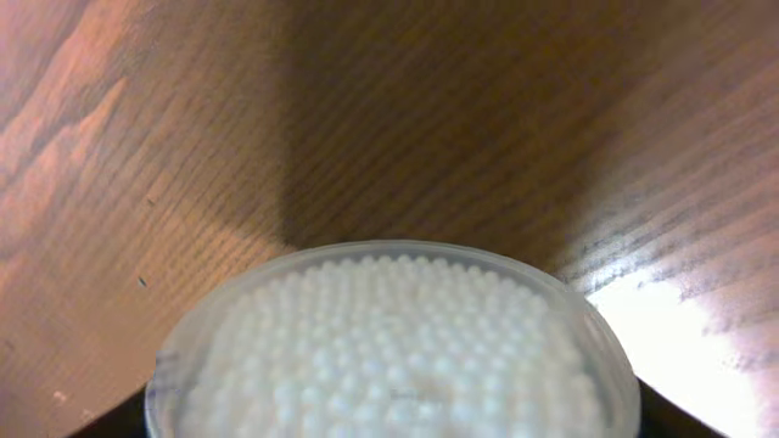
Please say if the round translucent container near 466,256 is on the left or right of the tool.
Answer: Confirmed: right.
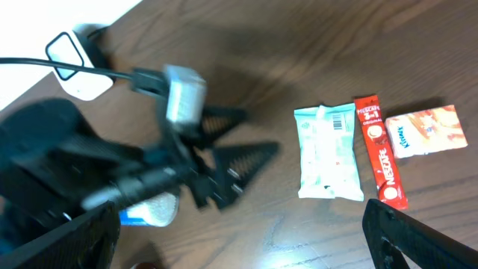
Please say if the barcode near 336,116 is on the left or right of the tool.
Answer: Confirmed: right.
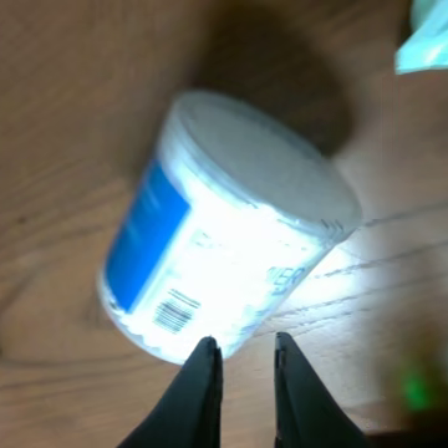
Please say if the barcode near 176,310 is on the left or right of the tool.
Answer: Confirmed: left.
